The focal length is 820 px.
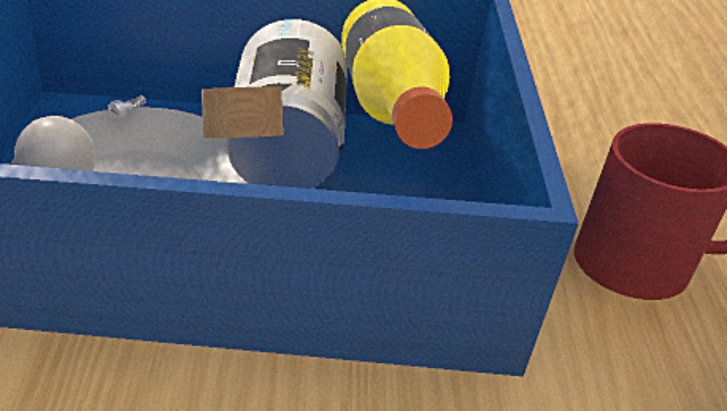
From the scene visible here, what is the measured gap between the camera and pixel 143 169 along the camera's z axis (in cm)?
63.4

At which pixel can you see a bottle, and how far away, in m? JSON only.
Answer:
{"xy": [399, 72], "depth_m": 0.497}

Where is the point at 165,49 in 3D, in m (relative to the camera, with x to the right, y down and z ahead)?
(-0.169, -0.134, 0.696)

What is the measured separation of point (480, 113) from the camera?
2.210 feet

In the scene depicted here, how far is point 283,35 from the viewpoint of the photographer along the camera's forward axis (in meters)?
0.620

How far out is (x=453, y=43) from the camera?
698 millimetres

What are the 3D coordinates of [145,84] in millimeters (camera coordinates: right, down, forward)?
(-193, -108, 716)

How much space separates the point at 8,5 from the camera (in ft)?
2.052

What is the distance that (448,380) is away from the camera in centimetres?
50.5

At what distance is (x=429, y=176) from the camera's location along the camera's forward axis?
26.41 inches

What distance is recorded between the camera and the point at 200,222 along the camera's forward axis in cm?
44.3

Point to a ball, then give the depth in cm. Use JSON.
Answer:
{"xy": [54, 145], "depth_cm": 55.4}

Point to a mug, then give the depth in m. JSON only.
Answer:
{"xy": [662, 221], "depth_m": 0.546}
